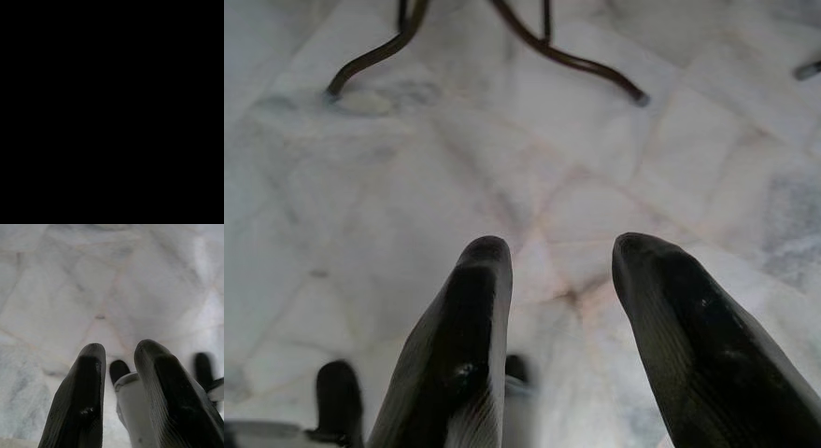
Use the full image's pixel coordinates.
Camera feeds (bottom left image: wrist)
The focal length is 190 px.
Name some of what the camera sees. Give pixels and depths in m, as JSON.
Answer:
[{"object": "floor", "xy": [49, 293], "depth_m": 0.688}]

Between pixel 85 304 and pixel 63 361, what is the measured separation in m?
0.216

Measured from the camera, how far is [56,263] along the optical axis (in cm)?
70.1

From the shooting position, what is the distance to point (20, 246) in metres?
0.758

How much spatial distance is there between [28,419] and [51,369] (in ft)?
0.640

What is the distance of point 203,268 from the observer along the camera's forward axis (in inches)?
27.10

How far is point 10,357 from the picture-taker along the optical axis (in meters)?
0.670

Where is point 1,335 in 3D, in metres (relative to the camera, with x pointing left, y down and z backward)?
(0.405, -0.002, -0.679)

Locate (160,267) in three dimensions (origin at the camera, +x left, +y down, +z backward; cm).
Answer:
(-17.6, -24.7, -68.7)

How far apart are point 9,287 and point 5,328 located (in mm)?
166

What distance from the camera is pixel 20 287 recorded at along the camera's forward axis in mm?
710

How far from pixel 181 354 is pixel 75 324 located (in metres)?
0.384

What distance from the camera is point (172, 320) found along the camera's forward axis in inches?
26.33

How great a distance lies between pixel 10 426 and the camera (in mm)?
654

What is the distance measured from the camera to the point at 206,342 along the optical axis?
2.170 feet
